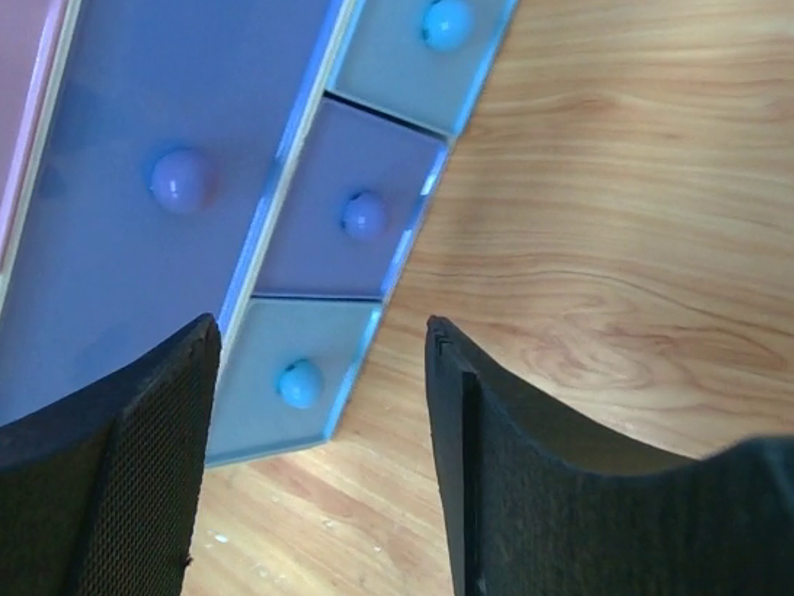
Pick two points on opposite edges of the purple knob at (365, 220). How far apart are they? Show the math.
Real span ≈ 1.8 cm
Opposite edges: (365, 192), (365, 240)
Span in the image = 240 - 192 = 48 px
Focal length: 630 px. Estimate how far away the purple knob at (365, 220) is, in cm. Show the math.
Depth = focal length * real span / span in the image = 630 * 1.8 / 48 = 23.6 cm
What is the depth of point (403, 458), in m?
0.267
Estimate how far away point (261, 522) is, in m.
0.325
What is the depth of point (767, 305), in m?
0.183
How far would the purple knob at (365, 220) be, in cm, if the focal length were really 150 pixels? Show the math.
Depth = focal length * real span / span in the image = 150 * 1.8 / 48 = 5.6 cm
